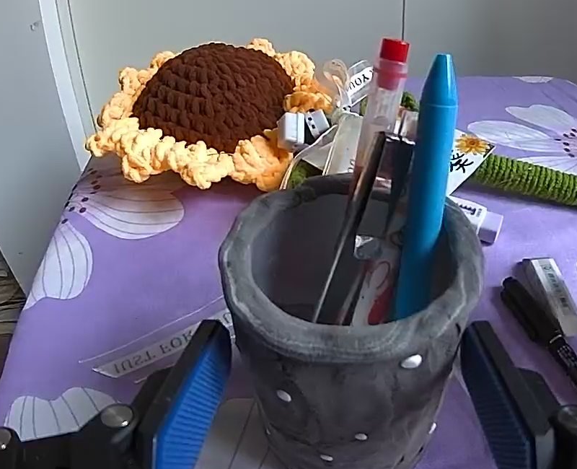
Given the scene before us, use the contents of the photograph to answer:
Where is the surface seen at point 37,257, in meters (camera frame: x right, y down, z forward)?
(-0.477, 0.048, 0.738)

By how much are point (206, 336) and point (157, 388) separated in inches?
0.86

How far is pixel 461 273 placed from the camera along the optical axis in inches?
3.93

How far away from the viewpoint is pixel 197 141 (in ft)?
1.001

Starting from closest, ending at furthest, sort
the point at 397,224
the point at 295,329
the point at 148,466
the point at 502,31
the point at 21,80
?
the point at 148,466 → the point at 295,329 → the point at 397,224 → the point at 21,80 → the point at 502,31

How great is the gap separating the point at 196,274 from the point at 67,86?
515 millimetres

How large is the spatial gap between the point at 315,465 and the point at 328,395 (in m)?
0.049

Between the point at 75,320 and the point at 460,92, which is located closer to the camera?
the point at 75,320

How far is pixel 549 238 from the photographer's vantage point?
25.4cm

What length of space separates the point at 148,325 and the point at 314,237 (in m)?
0.132

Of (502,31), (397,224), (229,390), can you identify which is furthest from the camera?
(502,31)

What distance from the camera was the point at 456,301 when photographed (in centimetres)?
9.5

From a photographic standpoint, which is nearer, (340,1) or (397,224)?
(397,224)

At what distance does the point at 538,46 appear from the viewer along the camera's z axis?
68.5 centimetres

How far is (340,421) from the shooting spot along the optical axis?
10.9 cm

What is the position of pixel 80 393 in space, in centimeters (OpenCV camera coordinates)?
(-10.6, 7.9, 19.4)

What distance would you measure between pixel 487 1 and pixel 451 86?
0.704 meters

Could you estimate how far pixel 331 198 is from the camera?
134 mm

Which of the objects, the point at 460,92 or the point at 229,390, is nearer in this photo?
the point at 229,390

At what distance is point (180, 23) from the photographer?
23.66 inches

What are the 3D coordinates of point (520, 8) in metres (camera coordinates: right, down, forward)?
(0.403, -0.407, 0.636)

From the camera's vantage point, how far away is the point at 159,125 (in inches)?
12.18

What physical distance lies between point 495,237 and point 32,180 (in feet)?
2.258
